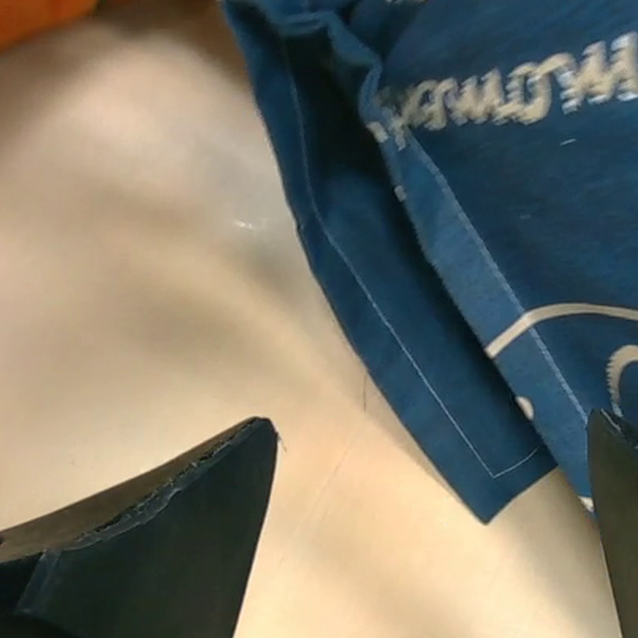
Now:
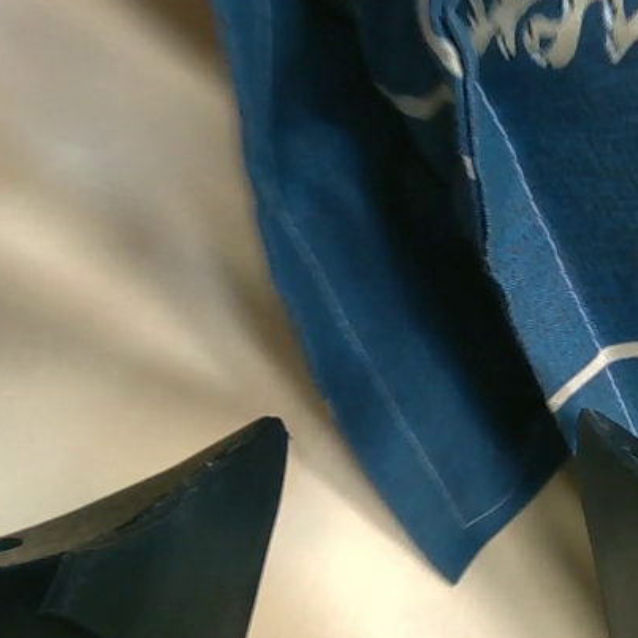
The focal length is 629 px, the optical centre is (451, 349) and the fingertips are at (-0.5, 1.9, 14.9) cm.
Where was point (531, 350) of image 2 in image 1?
[465, 312]
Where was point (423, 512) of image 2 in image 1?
[452, 456]
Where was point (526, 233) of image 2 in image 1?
[456, 233]
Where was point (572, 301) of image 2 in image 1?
[498, 279]
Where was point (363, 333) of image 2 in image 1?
[388, 313]
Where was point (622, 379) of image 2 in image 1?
[545, 336]
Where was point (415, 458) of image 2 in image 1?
[438, 410]
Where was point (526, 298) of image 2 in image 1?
[458, 276]
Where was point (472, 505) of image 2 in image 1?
[496, 457]
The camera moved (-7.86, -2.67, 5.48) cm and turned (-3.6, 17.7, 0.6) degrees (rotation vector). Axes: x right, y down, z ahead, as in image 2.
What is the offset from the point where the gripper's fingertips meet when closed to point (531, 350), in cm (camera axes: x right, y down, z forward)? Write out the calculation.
Same point in image 1: (465, 312)
Lens distortion: small
Without the rotation = (465, 312) rotated by (3.6, -17.7, -0.6) degrees = (264, 270)
Parallax in x = 264 - 531 = -267 px
Pixels from centre = 264 - 451 = -187 px
Depth = (focal length * move right - pixels from centre * move ahead) / parallax = (629 * (-7.86) - (-187) * 5.48) / (-267) = (-4943.94 - (-1024.76)) / (-267) = -3919.18 / (-267) = 14.7 cm
Right of the camera = (x - centre x) * depth / focal length = (531 - 451) * 14.7 / 629 = 1.9 cm
Down from the camera = (y - centre y) * depth / focal length = (350 - 349) * 14.7 / 629 = 0.0 cm
Offset = (right, down, depth) - fingertips = (1.9, 0.0, 14.7) - (-0.5, 1.9, 14.9) = (2.4, -1.9, -0.2) cm
Between the fingers? maybe
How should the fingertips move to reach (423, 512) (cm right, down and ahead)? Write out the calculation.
Same point in image 1: (452, 456)
Lens distortion: small
Without the rotation = (452, 456) rotated by (3.6, -17.7, -0.6) degrees = (253, 421)
Parallax in x = 253 - 423 = -170 px
Pixels from centre = 253 - 451 = -198 px
Depth = (focal length * move right - pixels from centre * move ahead) / parallax = (629 * (-7.86) - (-198) * 5.48) / (-170) = (-4943.94 - (-1085.04)) / (-170) = -3858.9 / (-170) = 22.7 cm
Right of the camera = (x - centre x) * depth / focal length = (423 - 451) * 22.7 / 629 = -1.0 cm
Down from the camera = (y - centre y) * depth / focal length = (512 - 349) * 22.7 / 629 = 5.9 cm
Offset = (right, down, depth) - fingertips = (-1.0, 5.9, 22.7) - (-0.5, 1.9, 14.9) = (-0.5, 4.0, 7.8) cm
Between the fingers? no
